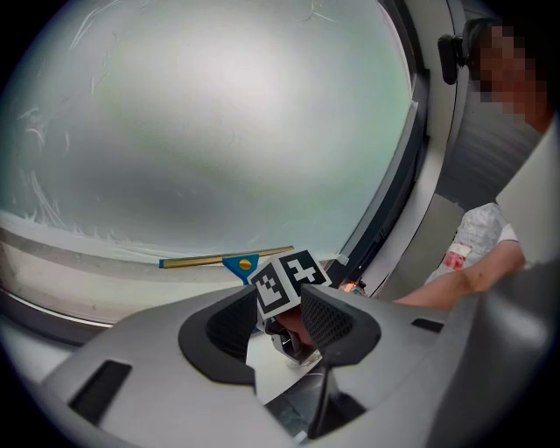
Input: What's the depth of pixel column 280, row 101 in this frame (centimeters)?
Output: The camera is 19.0 cm from pixel column 280, row 101.
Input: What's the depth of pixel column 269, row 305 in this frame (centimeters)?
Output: Roughly 14.9 cm from the viewpoint.
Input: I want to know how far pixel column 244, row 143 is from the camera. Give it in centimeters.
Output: About 20.2 cm from the camera.
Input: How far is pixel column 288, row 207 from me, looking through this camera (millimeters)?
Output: Depth: 335 mm.
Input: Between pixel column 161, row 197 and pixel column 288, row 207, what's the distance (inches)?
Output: It comes to 10.6 in.
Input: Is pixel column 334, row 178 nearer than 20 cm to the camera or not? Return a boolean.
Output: false
